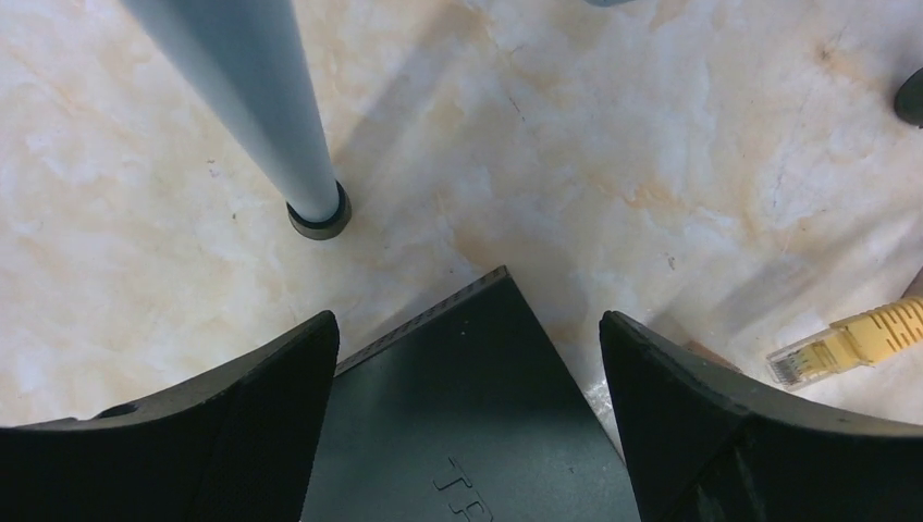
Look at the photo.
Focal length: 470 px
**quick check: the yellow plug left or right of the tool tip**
Right.

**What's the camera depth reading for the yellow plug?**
About 0.13 meters.

